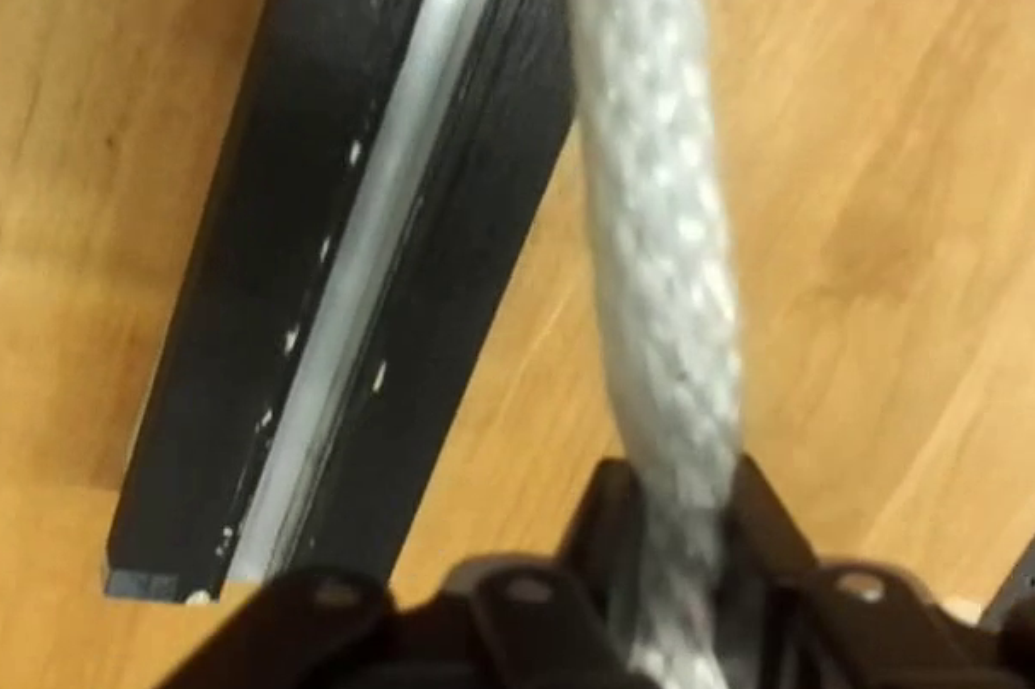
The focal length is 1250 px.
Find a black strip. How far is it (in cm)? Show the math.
Location: (295, 128)
Endpoints: (218, 161), (519, 250)
Span in the image = sqrt((519 - 218)^2 + (250 - 161)^2) = 314 px
Real span: about 6.7 cm
Distance from the camera = focal length * real span / span in the image = 1250 * 6.7 / 314 = 26.7 cm
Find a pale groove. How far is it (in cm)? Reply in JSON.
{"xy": [369, 248], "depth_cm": 26.5}
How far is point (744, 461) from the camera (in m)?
0.16
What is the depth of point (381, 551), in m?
0.30
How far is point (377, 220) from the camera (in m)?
0.26
